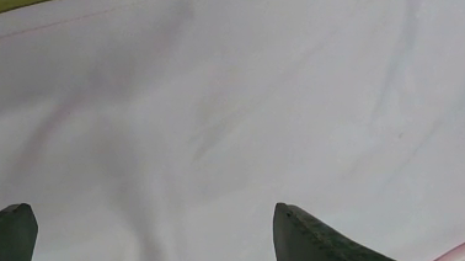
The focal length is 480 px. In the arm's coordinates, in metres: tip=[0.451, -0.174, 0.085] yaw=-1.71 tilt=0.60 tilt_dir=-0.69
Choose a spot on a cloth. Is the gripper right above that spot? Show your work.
Cloth: at (363, 74)
Where the gripper would land: (107, 145)
Gap right in the picture ≈ 0.129 m
Gap up in the picture ≈ 0.021 m
Picture right, in the arm's axes = (cos(yaw), sin(yaw)) = (cos(-1.71), sin(-1.71)) = (-0.139, -0.990)
Picture up, in the arm's axes = (-sin(yaw), cos(yaw)) = (0.990, -0.139)
Move = gap right * picture right + gap up * picture up = 0.129 * (-0.139, -0.990) + 0.021 * (0.990, -0.139) = (0.003, -0.131) m
New position = tip + move = (0.451, -0.174) + (0.003, -0.131) = (0.454, -0.305) m
Length of the move = sqrt(0.003^2 + (-0.131)^2) = 0.131 m
Lined up (within 0.02 m)? 0.131 >= 0.02, so no
